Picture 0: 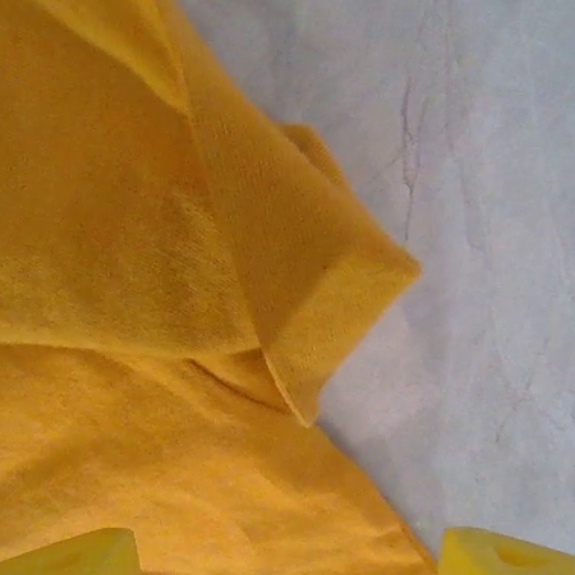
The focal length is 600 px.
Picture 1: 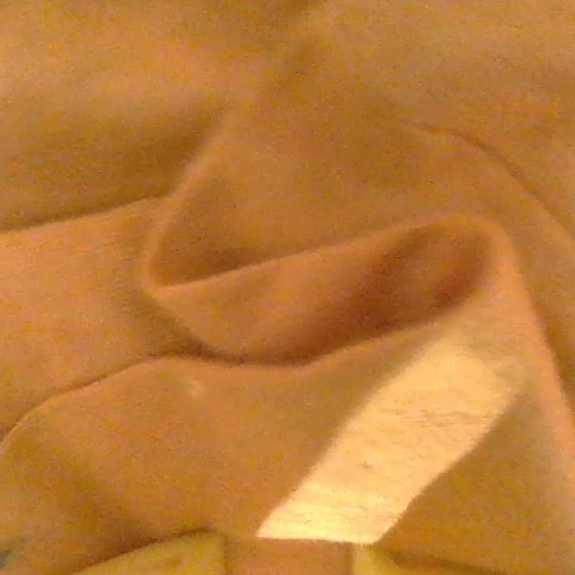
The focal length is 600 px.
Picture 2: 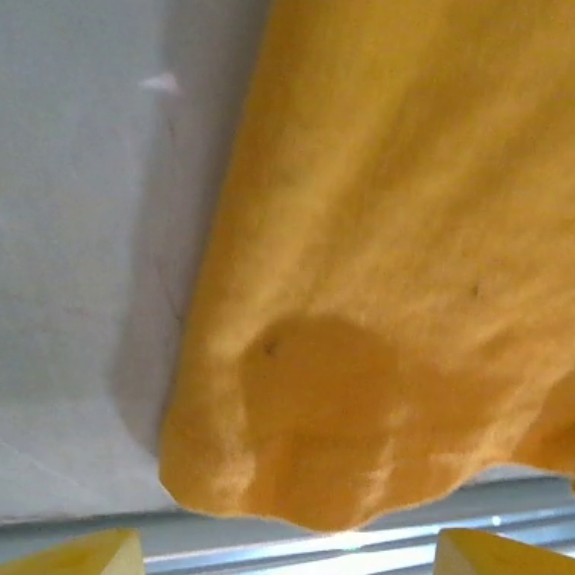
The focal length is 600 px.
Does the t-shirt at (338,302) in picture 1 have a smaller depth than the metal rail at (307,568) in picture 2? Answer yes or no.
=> yes
